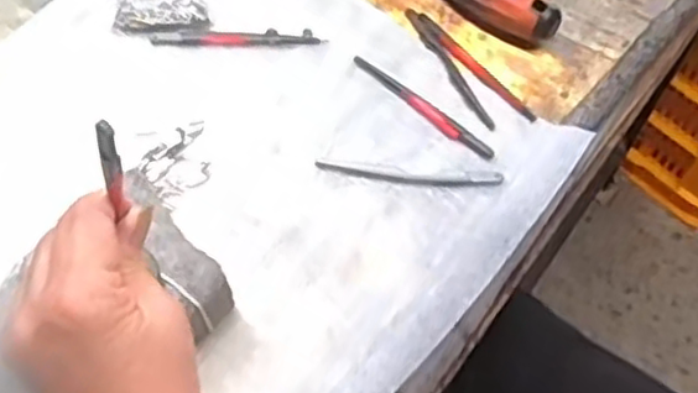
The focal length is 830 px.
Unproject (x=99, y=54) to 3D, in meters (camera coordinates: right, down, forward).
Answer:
(-0.152, -0.086, 0.499)

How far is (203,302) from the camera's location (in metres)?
0.387

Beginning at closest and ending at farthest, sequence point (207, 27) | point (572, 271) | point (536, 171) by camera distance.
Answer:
1. point (536, 171)
2. point (207, 27)
3. point (572, 271)

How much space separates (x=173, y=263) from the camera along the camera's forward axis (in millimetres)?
390

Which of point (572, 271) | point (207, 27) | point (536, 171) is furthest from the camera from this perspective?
point (572, 271)

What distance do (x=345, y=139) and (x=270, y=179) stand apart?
5.0cm

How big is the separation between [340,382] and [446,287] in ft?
0.234

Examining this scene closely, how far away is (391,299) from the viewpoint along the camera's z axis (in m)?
0.422

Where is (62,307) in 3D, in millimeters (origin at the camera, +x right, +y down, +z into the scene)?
(-96, 37, 275)

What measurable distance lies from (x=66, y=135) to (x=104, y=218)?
0.188 meters

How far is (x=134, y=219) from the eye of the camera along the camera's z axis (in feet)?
1.056

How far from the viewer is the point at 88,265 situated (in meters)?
0.288

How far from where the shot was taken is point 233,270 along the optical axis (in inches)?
17.05

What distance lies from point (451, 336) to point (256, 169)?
14.3cm

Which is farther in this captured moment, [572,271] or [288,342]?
[572,271]

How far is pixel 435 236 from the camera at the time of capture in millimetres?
443

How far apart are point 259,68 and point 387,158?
9.9 cm

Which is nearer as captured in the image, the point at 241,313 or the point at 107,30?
the point at 241,313

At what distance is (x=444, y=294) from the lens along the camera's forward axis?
0.416 metres

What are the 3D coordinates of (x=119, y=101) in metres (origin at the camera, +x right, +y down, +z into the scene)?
(-0.136, -0.056, 0.485)

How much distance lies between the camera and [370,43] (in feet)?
1.679

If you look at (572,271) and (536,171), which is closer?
(536,171)

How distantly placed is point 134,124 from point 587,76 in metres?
0.273
